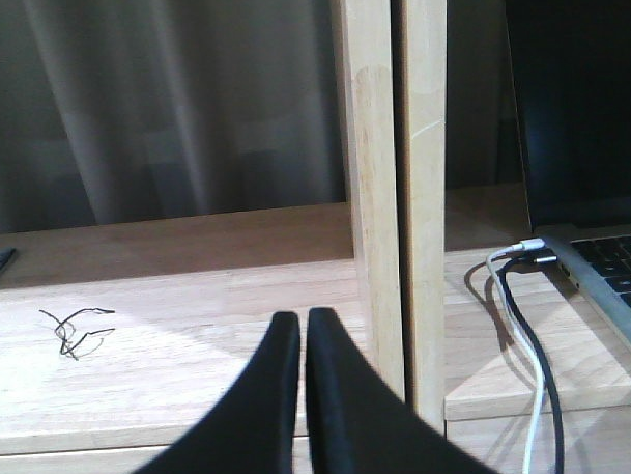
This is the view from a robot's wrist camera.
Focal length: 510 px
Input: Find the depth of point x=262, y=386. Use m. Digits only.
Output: 0.085
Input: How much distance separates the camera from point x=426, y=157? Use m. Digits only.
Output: 0.239
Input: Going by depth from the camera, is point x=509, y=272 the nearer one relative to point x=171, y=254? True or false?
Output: True.
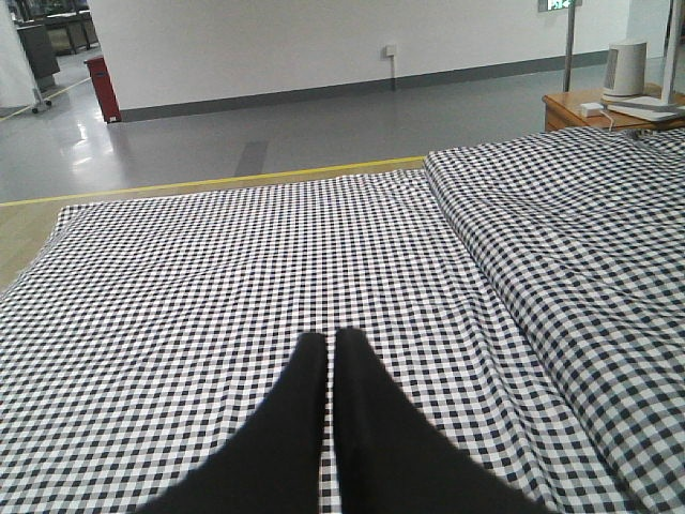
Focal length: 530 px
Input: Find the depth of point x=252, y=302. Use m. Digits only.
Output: 0.976
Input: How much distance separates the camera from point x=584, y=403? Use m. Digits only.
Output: 0.632
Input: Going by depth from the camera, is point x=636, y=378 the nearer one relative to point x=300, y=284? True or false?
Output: True.
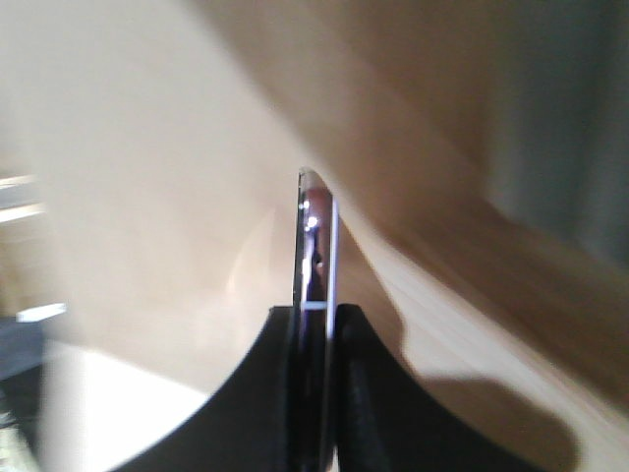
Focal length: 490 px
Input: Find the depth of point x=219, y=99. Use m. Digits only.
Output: 0.257
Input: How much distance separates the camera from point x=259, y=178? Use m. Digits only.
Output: 0.288
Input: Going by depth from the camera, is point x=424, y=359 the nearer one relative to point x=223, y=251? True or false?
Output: True.
